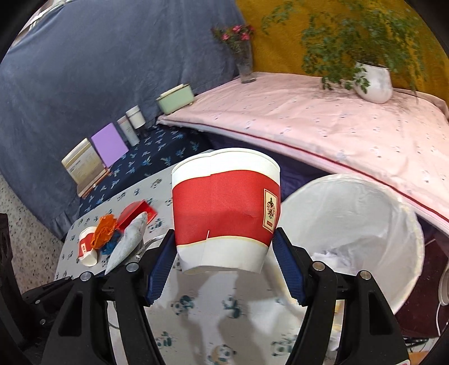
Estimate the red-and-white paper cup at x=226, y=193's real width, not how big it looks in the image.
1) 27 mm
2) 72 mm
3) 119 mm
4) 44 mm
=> 2
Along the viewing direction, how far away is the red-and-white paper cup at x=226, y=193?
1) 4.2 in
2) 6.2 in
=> 1
